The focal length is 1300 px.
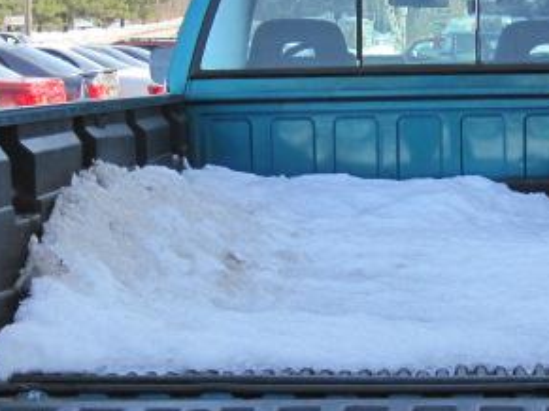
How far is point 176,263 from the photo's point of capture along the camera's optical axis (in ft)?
12.8

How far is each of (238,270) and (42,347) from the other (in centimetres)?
97

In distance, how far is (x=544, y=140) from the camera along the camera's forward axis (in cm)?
509

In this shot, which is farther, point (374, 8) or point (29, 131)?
point (374, 8)

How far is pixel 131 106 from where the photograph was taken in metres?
4.40

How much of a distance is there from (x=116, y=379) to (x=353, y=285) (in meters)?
1.18

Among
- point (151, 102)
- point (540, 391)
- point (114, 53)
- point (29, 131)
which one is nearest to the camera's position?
point (540, 391)

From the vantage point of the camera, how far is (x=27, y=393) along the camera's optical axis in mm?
3094

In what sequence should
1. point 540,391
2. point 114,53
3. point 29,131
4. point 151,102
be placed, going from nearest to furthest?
1. point 540,391
2. point 29,131
3. point 151,102
4. point 114,53

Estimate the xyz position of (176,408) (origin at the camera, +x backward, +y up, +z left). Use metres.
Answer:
(-2.94, -0.46, 0.22)

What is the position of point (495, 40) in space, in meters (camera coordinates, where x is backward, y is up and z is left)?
(-5.32, 0.68, -0.90)

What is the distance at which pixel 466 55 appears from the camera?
530 cm

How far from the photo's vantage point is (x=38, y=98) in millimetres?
17257

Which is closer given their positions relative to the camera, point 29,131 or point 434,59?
point 29,131

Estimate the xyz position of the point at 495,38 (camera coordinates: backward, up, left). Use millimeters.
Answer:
(-5324, 687, -905)

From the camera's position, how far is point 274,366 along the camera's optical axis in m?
3.22

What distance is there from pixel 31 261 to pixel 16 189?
195 millimetres

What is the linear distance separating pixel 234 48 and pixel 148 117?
866mm

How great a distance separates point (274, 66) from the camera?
536 centimetres

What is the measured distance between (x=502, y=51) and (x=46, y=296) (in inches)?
102

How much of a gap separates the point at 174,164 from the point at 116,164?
0.77 m

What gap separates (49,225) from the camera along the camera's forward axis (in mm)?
3556

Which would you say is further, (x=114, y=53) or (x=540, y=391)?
(x=114, y=53)
